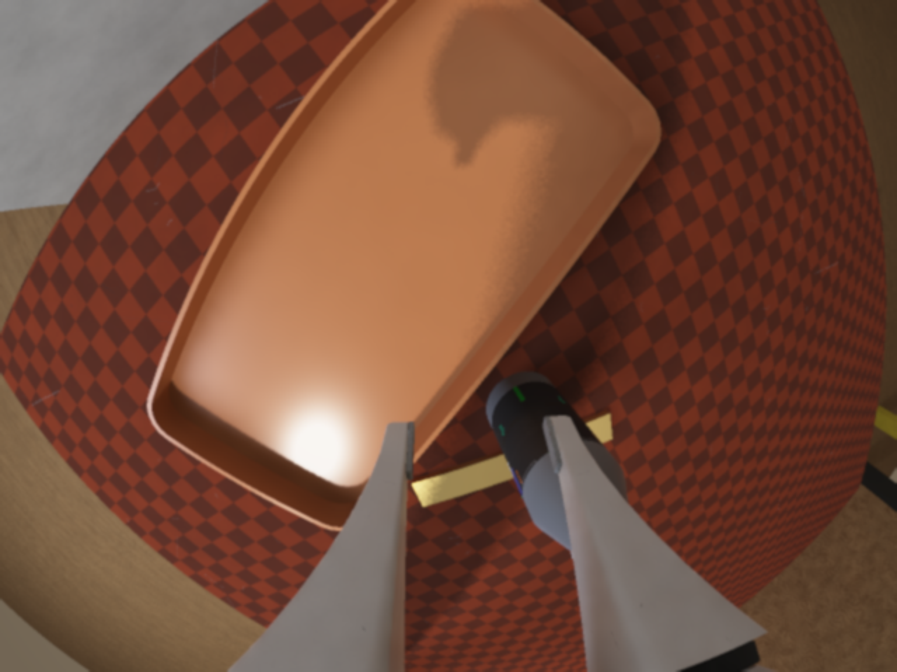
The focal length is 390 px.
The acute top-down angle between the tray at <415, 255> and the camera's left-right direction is 53°.
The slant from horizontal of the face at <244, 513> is 0°.
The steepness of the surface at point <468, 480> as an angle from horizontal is 0°.
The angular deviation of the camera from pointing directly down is 20°.
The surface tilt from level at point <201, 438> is 89°.
